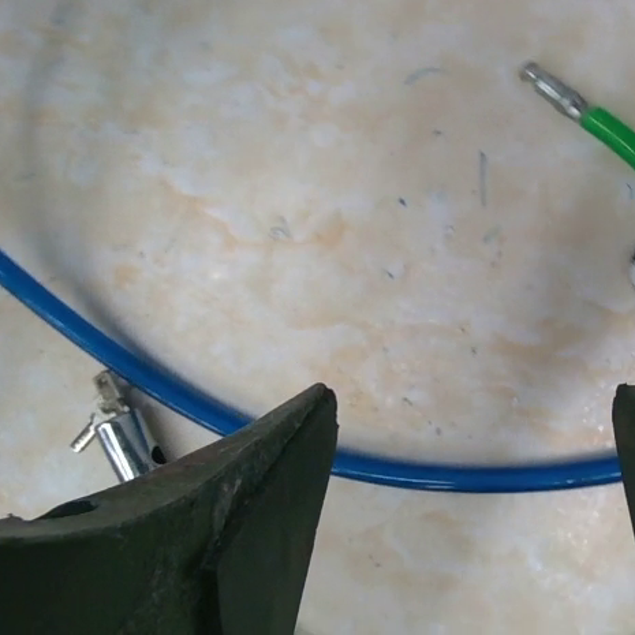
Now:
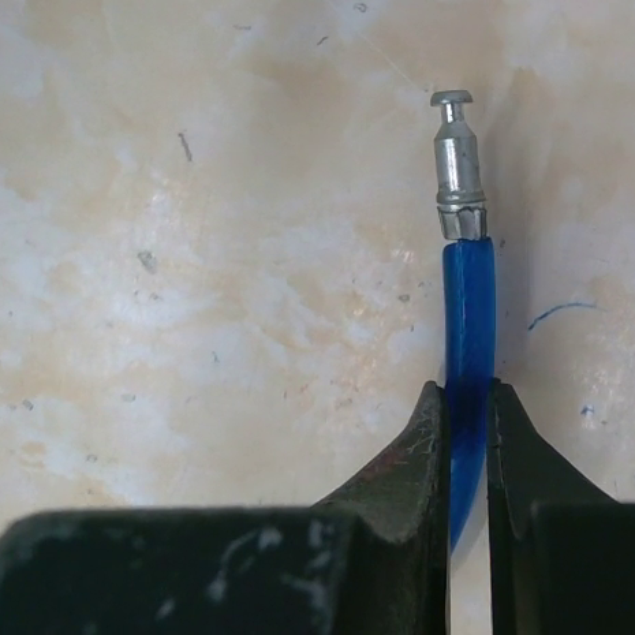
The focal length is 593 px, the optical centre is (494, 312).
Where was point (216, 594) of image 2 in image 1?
on the gripper
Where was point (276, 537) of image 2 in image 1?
on the gripper
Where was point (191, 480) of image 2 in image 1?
[217, 175]
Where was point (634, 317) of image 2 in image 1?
[465, 76]
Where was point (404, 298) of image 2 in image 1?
[340, 66]
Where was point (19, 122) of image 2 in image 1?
out of view
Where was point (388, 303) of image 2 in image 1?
[331, 69]
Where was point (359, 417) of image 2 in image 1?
[311, 136]
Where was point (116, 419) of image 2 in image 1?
[180, 138]
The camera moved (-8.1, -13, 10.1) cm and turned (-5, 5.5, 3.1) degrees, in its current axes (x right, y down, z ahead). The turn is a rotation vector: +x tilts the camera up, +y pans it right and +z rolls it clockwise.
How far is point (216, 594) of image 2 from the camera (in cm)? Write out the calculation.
Match in image 1: it moves with the camera, so can't triangulate
Depth by eye ~ 3.1 cm
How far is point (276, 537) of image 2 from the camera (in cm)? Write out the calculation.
Match in image 1: it moves with the camera, so can't triangulate
Depth by eye ~ 3.3 cm
